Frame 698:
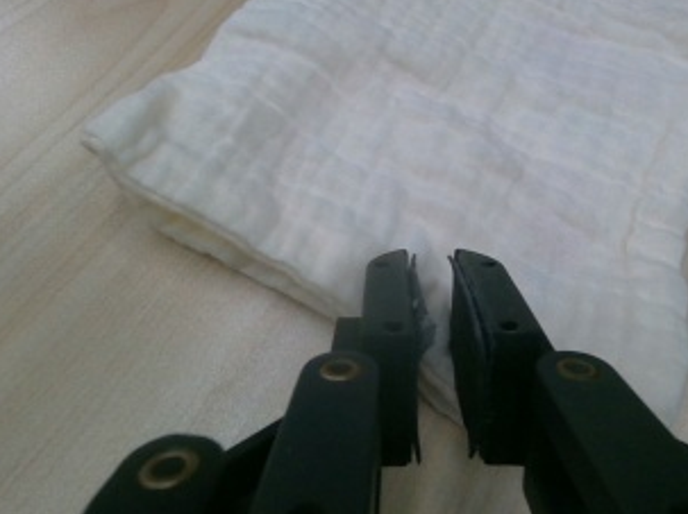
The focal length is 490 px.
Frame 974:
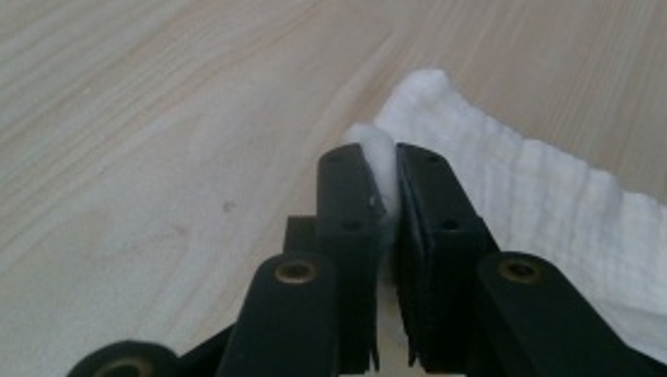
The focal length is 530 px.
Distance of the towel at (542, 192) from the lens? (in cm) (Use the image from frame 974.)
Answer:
17
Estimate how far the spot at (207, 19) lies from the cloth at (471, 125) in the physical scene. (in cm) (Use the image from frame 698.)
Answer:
9
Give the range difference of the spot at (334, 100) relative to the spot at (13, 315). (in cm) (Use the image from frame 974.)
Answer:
5
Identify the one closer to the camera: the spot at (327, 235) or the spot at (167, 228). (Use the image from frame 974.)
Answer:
spot at (327, 235)
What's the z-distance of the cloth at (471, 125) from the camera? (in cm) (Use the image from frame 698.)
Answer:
14
